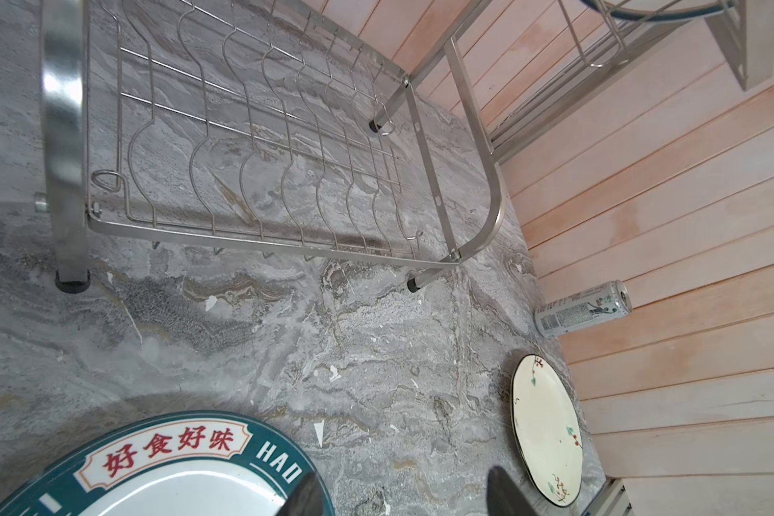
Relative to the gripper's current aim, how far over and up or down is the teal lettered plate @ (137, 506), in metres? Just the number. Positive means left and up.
[0.156, -0.109]
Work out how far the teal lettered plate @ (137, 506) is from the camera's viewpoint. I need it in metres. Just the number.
0.203
